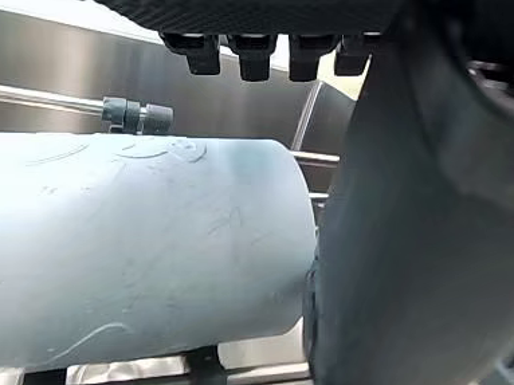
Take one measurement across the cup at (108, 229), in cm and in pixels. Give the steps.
Physical size ≈ 6.9 cm
Edge pixels: (108, 134), (108, 361)
Size in the image = 361 − 134 = 227 px
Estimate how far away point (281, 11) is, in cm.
6.5
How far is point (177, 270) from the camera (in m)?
0.117
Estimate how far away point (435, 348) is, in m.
0.068
